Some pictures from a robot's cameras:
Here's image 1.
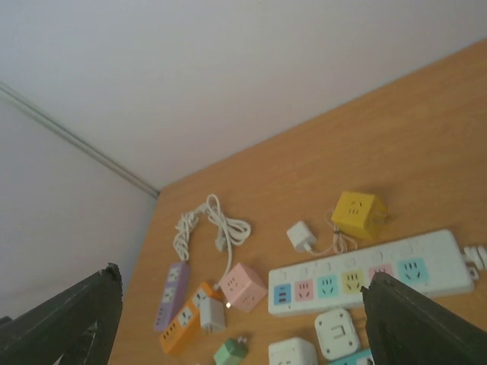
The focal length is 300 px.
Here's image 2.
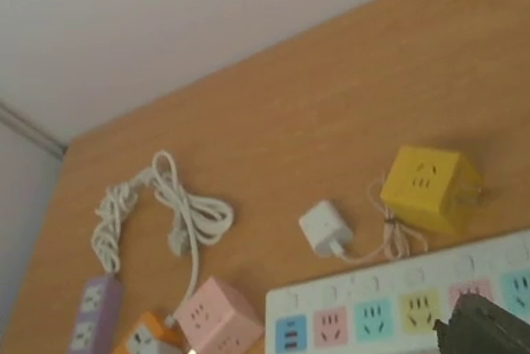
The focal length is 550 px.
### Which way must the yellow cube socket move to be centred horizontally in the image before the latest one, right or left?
left

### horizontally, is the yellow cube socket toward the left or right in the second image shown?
right

